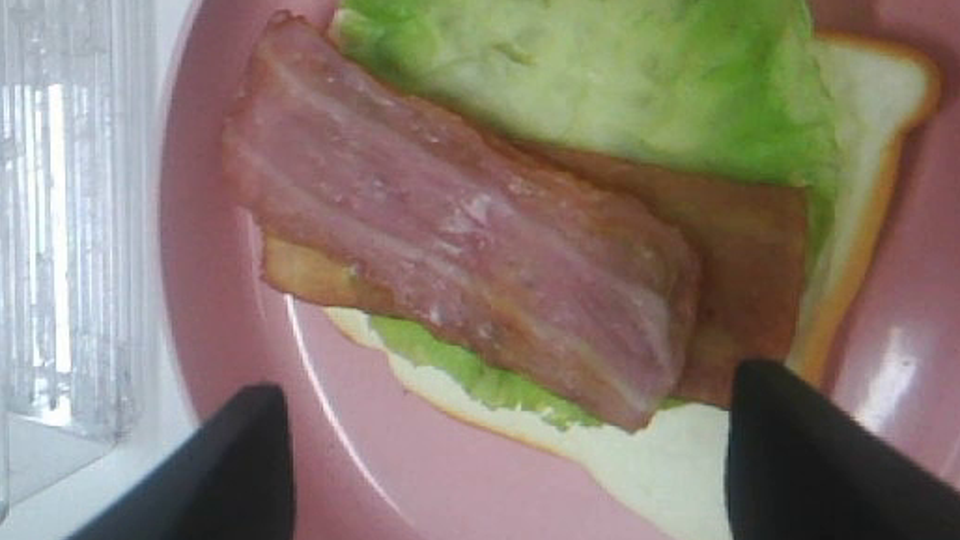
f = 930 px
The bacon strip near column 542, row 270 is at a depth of 18 centimetres.
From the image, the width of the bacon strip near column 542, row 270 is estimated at 4 centimetres.
